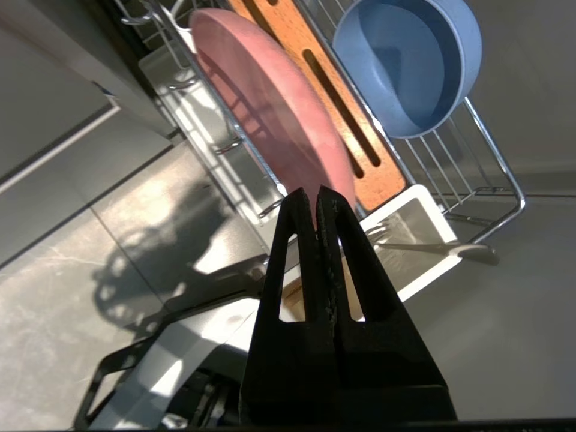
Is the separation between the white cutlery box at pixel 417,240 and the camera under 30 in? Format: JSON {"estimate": true}
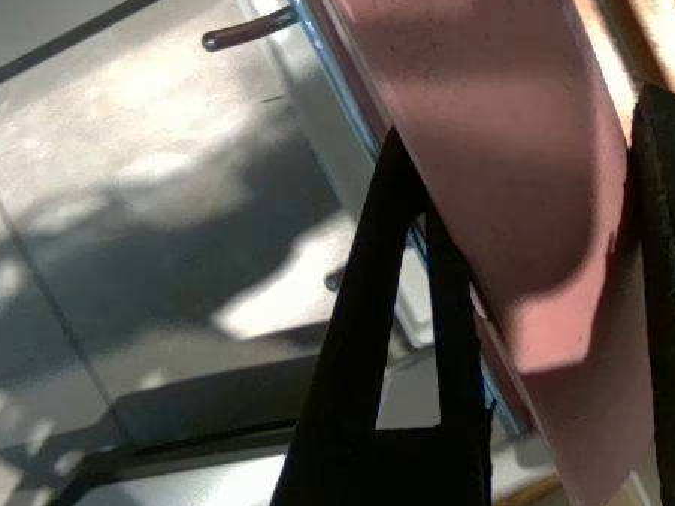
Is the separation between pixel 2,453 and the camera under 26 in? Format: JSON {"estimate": false}
